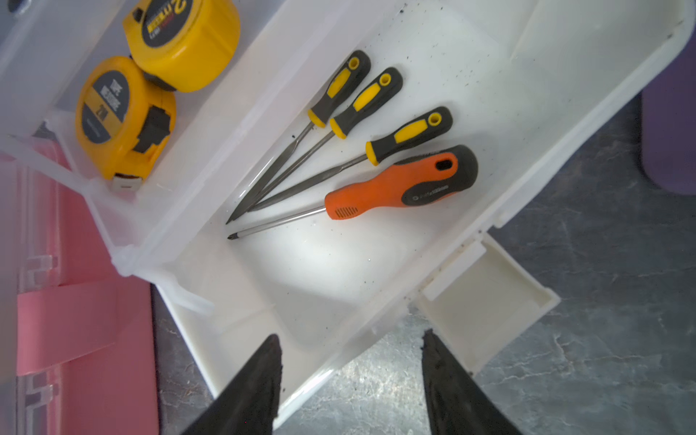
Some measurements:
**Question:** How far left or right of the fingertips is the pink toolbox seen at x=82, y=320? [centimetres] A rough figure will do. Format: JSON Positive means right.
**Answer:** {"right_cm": -20}

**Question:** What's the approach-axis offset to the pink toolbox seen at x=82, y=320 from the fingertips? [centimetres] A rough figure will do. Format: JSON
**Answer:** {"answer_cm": 6}

